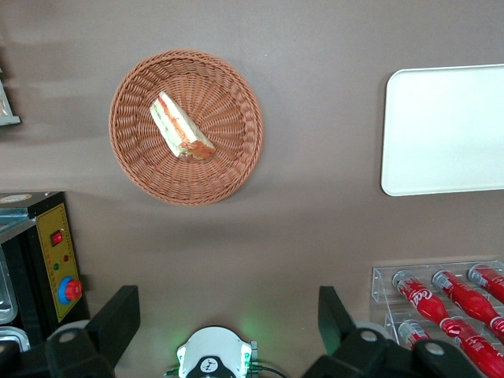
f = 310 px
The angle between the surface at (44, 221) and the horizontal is 89°.
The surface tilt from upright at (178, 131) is 48°.
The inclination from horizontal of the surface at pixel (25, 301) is 2°.
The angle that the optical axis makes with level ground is 75°.
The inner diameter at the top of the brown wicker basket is 27.4 centimeters.
